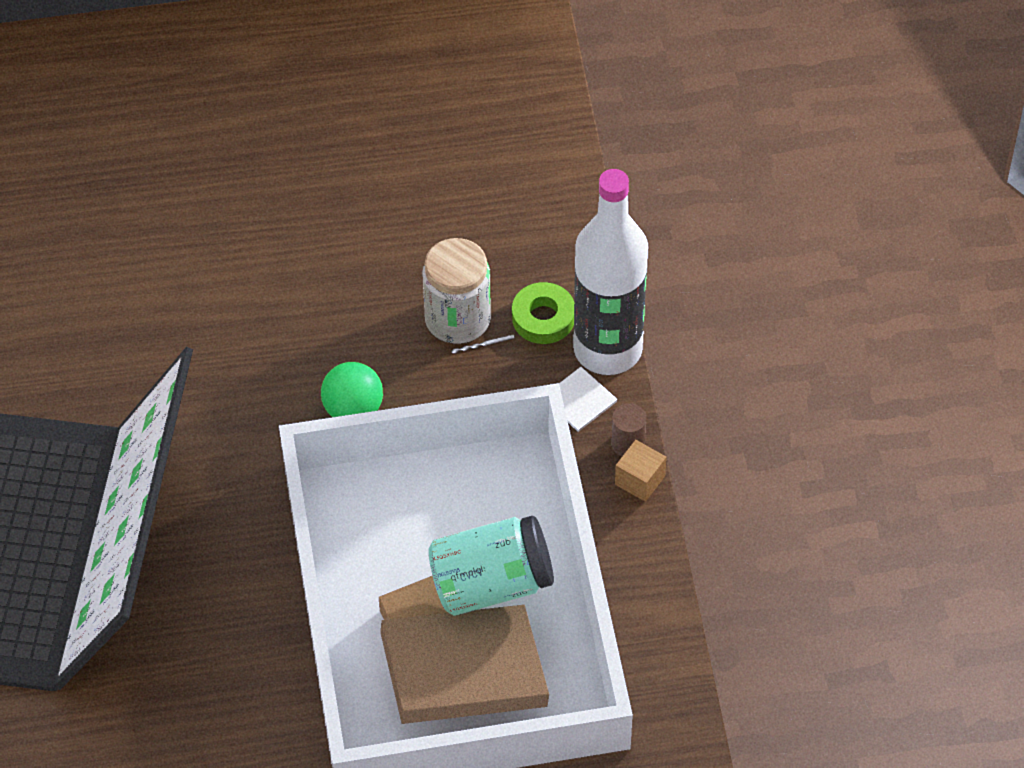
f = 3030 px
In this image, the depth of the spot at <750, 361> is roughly 4.39 m.
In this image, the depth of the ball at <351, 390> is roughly 3.24 m.
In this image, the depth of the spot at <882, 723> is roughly 4.07 m.
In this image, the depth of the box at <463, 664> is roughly 3.05 m.
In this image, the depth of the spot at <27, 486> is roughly 3.23 m.
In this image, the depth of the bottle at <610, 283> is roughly 3.17 m.
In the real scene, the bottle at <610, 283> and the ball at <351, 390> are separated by 0.30 m, point to point.
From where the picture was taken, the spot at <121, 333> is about 3.35 m away.
